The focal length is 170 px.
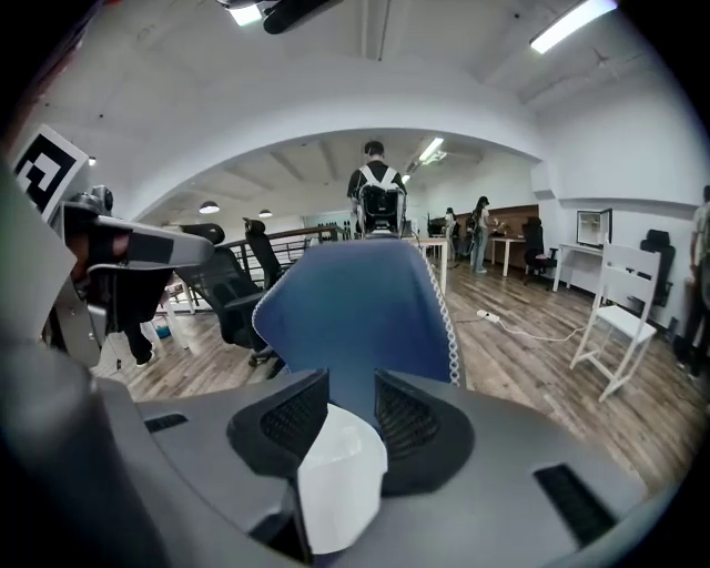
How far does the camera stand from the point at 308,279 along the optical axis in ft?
1.063

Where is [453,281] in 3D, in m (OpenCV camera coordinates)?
(1.573, -0.073, 2.458)

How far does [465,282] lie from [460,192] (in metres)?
3.143

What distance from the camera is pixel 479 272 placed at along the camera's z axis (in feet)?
9.196

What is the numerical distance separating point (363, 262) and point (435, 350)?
0.160 meters

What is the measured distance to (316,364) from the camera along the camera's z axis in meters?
0.335

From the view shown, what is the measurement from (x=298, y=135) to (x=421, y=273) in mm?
2161

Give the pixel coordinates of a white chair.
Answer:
(625, 311)

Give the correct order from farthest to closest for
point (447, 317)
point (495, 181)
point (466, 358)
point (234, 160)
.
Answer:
point (495, 181)
point (234, 160)
point (466, 358)
point (447, 317)

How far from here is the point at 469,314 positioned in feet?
4.711

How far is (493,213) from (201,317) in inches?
231.30

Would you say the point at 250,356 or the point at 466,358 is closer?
the point at 466,358

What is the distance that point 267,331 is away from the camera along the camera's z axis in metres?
0.372

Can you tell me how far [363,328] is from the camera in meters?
0.260

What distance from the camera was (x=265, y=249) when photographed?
1.479m

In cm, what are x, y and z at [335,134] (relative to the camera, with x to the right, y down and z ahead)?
(-21.7, -170.0, 149.9)

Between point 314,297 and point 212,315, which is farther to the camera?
point 212,315

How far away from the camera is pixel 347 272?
0.898 ft
